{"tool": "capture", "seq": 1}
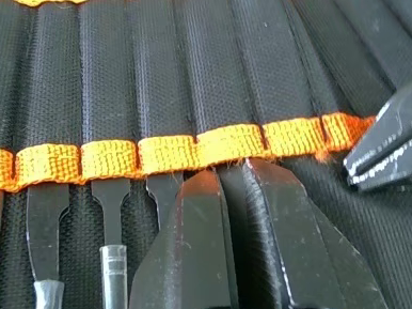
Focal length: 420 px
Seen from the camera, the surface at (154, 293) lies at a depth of 62 mm.
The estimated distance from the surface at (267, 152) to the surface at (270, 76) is 23 mm.
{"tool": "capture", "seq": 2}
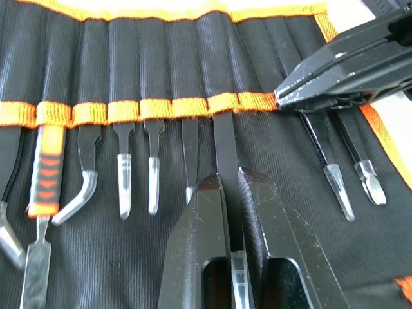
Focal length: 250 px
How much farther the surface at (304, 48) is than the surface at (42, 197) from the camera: 56 mm.
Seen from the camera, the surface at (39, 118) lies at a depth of 106 mm.
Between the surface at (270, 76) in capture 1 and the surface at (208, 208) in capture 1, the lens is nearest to the surface at (208, 208) in capture 1.
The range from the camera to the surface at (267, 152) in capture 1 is 104 mm.
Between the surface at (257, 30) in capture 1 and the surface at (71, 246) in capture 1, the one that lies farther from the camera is the surface at (257, 30) in capture 1.
